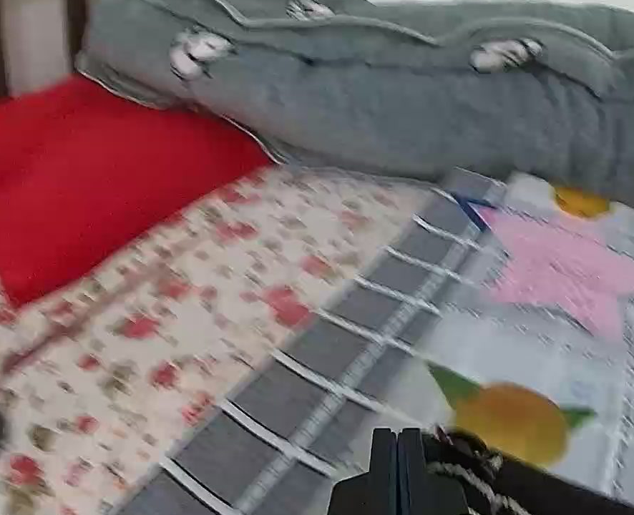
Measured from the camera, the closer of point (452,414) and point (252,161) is point (452,414).
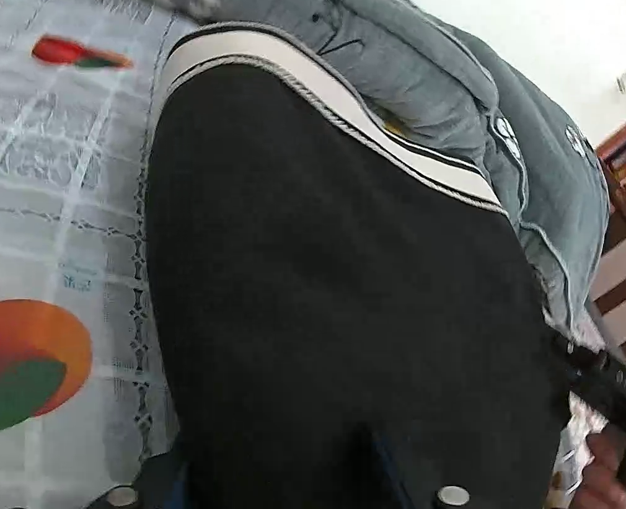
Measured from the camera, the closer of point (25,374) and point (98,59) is point (25,374).
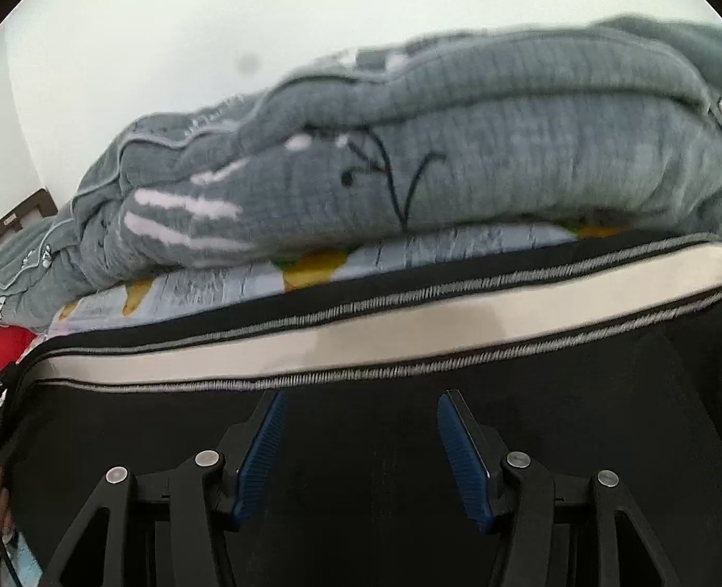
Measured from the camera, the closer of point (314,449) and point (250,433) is point (250,433).
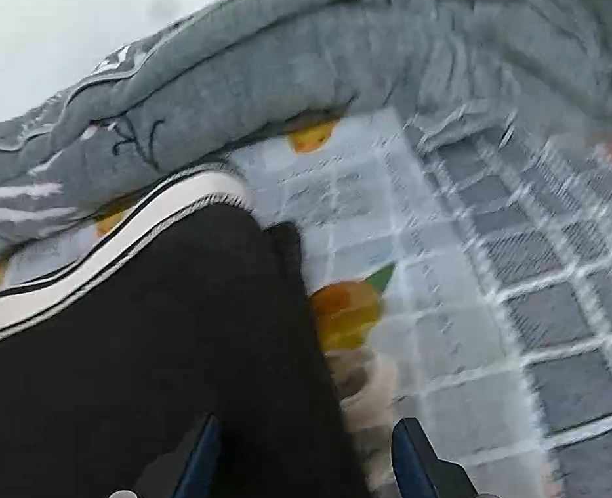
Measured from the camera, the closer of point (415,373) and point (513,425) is point (513,425).
